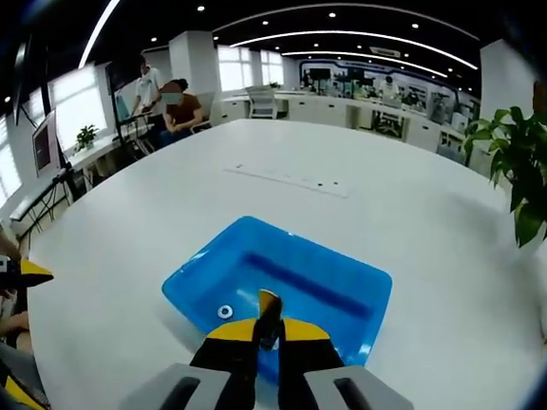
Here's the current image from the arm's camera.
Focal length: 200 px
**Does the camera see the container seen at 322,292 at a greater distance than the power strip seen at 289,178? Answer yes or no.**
no

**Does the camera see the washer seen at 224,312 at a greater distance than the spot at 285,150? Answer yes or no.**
no

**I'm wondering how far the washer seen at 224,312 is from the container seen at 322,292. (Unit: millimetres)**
Best guess: 103 millimetres.

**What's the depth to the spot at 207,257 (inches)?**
Looks like 7 inches.

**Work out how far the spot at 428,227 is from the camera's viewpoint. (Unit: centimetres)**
The camera is 27 centimetres from the spot at 428,227.

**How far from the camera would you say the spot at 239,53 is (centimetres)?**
424 centimetres, roughly.

